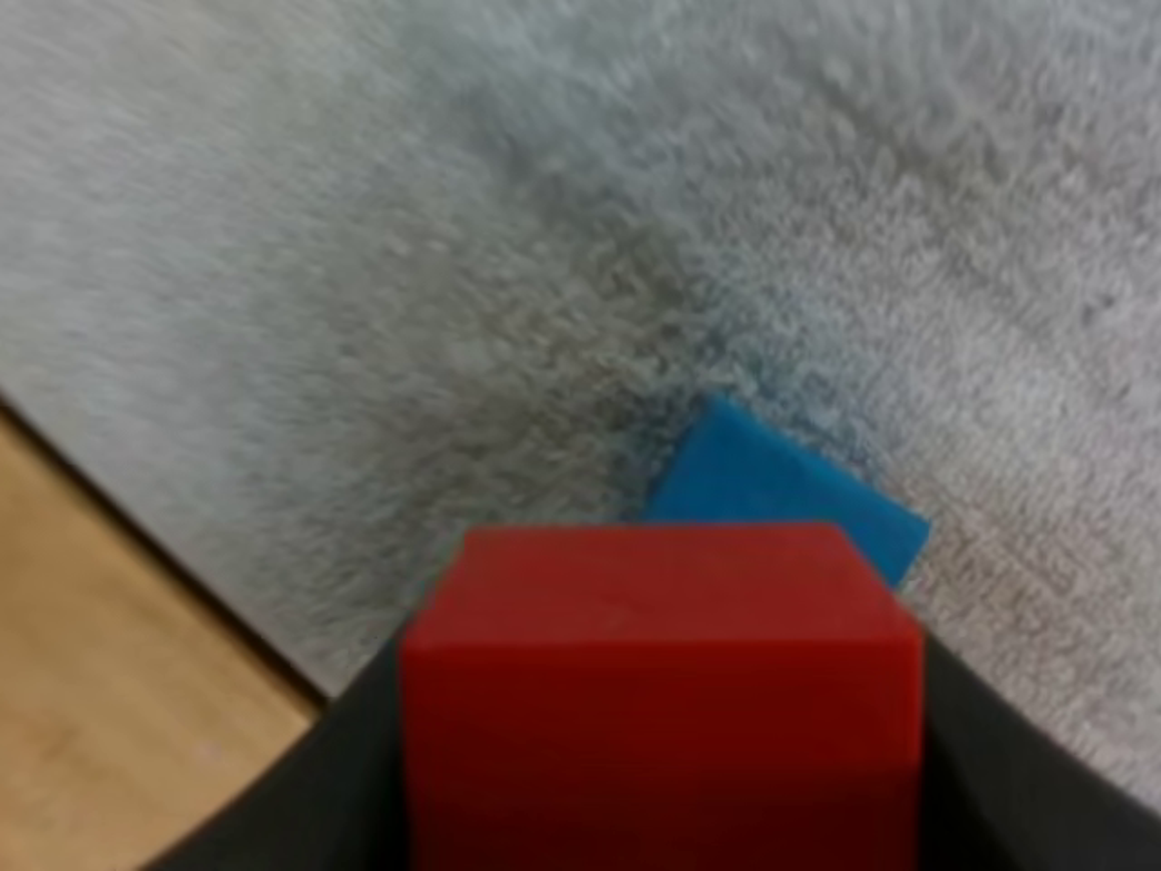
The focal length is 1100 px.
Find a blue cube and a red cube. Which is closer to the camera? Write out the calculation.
Blue cube: at (780, 492), depth ~ 17.7 cm
Red cube: at (663, 690), depth ~ 8.9 cm
Comparison: 8.9 < 17.7
Closer: red cube
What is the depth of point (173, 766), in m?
0.226
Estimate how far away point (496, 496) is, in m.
0.218
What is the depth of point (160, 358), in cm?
22.0
